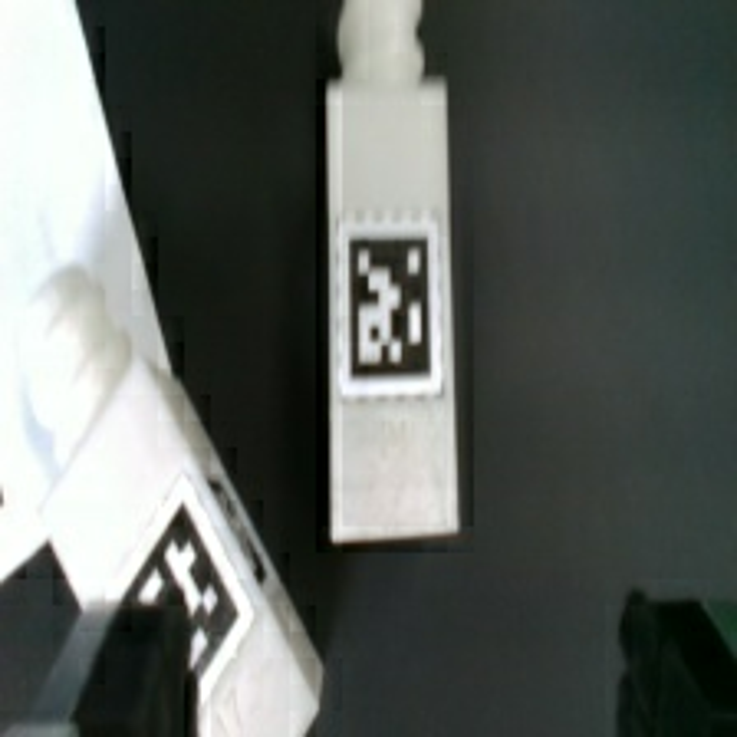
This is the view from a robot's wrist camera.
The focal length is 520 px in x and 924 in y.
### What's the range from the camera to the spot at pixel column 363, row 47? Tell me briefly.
About 14.3 cm from the camera.

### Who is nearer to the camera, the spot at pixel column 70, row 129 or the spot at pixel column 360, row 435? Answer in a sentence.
It looks like the spot at pixel column 360, row 435 is nearer.

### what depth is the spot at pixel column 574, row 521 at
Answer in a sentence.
It's 15.6 cm away.

